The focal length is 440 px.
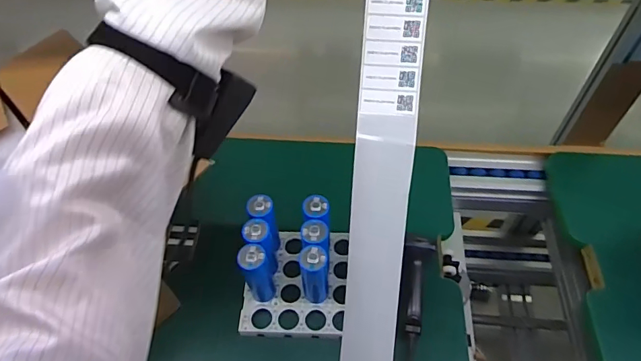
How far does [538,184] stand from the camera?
3.010 ft

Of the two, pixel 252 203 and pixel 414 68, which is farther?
pixel 252 203

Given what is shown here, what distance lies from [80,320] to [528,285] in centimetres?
122.4

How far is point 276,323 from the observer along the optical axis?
693mm

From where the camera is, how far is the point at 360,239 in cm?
42.7

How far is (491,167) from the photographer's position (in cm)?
92.0

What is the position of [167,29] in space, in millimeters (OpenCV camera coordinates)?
(-88, -87, 255)

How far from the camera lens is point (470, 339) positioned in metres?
0.789

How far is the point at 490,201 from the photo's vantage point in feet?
3.182

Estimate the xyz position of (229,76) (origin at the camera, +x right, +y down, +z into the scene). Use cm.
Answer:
(-6.8, -7.8, 32.9)

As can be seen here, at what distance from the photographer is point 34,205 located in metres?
0.227

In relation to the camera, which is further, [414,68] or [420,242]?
[420,242]

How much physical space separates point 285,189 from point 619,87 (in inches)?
25.03

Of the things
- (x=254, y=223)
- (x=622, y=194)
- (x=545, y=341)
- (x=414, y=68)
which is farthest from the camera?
(x=545, y=341)

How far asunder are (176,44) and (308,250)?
1.334 ft

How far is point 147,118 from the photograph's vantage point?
253 mm

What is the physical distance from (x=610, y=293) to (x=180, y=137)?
0.744 metres

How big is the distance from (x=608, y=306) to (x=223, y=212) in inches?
26.97

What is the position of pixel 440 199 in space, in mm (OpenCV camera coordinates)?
(235, 37, 861)

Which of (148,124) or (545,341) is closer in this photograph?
(148,124)

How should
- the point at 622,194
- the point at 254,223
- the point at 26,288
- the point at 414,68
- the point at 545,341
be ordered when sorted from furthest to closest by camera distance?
the point at 545,341 → the point at 622,194 → the point at 254,223 → the point at 414,68 → the point at 26,288

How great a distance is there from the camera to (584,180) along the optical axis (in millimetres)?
830

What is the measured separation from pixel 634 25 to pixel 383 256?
60.4 cm
